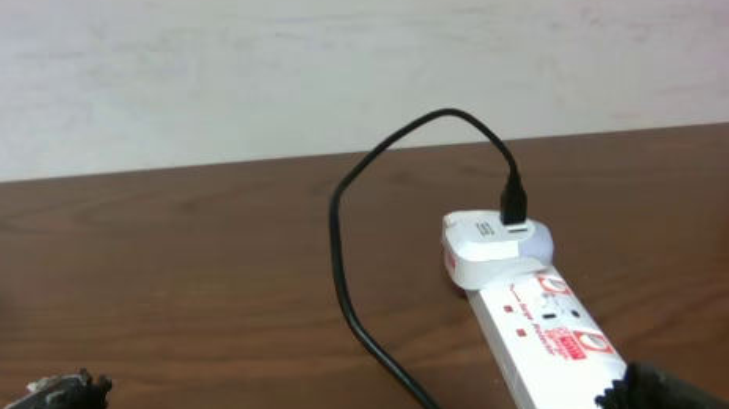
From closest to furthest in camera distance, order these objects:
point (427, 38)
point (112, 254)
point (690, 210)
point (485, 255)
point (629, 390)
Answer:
point (629, 390)
point (485, 255)
point (112, 254)
point (690, 210)
point (427, 38)

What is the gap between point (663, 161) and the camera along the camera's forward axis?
0.574 m

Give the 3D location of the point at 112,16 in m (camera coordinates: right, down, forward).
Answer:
(-0.262, -0.195, 0.529)

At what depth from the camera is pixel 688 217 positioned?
47.0 centimetres

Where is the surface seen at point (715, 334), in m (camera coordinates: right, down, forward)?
(0.233, 0.087, 0.341)

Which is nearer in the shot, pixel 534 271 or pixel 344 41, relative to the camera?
pixel 534 271

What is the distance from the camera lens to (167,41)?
54.7cm

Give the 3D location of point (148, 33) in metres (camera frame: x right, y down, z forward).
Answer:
(-0.229, -0.180, 0.541)

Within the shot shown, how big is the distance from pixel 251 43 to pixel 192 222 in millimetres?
207

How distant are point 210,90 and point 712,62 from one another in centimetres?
59.2

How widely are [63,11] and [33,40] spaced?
0.047 meters

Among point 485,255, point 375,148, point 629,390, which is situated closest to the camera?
point 629,390

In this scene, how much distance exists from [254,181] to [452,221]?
28.3cm

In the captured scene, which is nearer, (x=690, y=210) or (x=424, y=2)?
(x=690, y=210)

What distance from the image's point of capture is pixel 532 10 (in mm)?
576

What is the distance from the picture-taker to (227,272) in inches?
16.55

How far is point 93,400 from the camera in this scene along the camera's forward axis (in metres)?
0.090

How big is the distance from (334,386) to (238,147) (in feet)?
1.236

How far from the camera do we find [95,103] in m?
0.568

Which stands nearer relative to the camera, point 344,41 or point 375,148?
point 344,41

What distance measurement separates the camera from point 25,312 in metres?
0.384

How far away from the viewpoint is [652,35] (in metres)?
0.605

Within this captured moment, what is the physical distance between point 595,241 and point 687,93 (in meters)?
0.329
